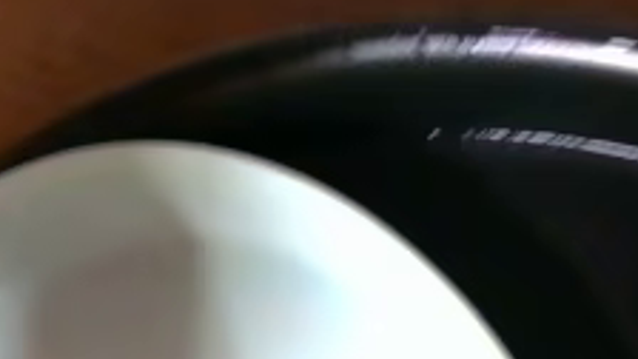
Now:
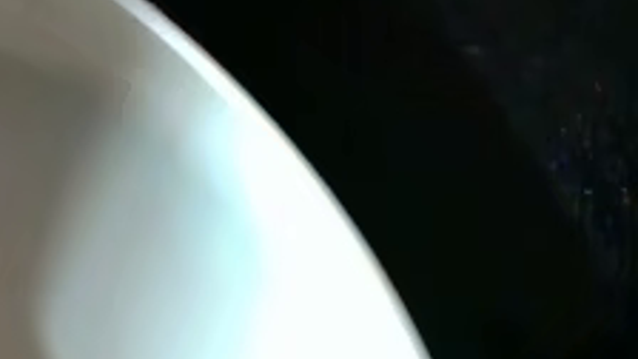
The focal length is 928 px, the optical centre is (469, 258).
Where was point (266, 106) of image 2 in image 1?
[444, 269]
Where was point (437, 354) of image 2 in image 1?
out of view
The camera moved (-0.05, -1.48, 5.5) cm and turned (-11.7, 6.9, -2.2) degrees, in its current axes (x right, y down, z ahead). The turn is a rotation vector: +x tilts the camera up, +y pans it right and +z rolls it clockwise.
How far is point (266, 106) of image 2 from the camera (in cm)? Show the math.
Same point in image 1: (444, 269)
Lens distortion: small
Corrected for the turn = (444, 269) rotated by (11.7, -6.9, 2.2) degrees = (333, 73)
Parallax in x = 333 - 266 = 67 px
Pixels from centre = 333 - 469 = -136 px
Depth = (focal length * move right - pixels from centre * move ahead) / parallax = (928 * (-0.05) - (-136) * 5.5) / 67 = (-46.4 - (-748)) / 67 = 701.6 / 67 = 10.5 cm
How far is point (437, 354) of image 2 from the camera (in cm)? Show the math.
Same point in image 1: out of view, so can't triangulate
Estimated depth ~ 10.6 cm
